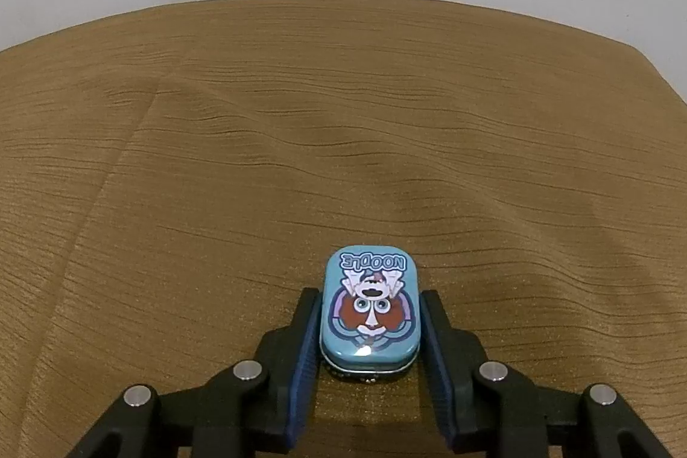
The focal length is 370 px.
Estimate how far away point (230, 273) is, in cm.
13.4
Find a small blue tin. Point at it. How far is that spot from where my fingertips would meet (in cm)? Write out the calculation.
Where the fingertips would meet: pixel (373, 299), depth: about 12.9 cm
Small blue tin: pixel (371, 297), depth: about 10.3 cm
Ahead = object depth - fingertip depth = 10.3 - 12.9 = -2.6 cm
Right of the fingertips: about -0.1 cm
Down from the fingertips: about -0.8 cm
Straight-line distance = sqrt(ahead^2 + right^2 + down^2) = sqrt((-2.6)^2 + (-0.1)^2 + (-0.8)^2) = 2.7 cm
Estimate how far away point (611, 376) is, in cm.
10.5
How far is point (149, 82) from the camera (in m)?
0.230
